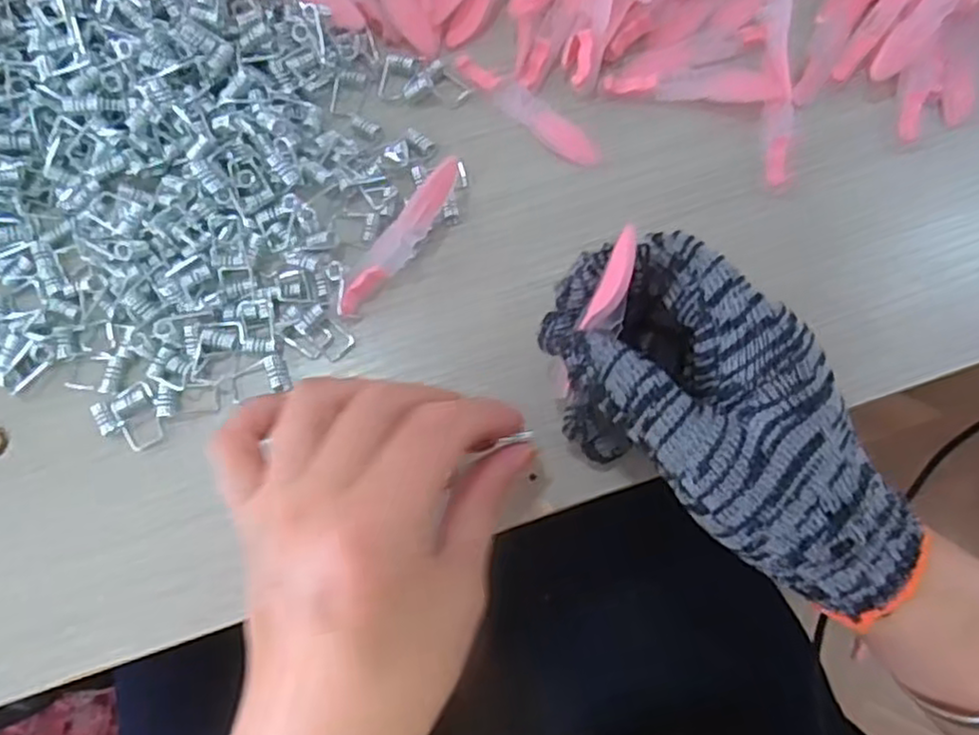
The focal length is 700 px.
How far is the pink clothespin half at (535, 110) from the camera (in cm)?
31.4
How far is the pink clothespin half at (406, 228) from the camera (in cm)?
29.0
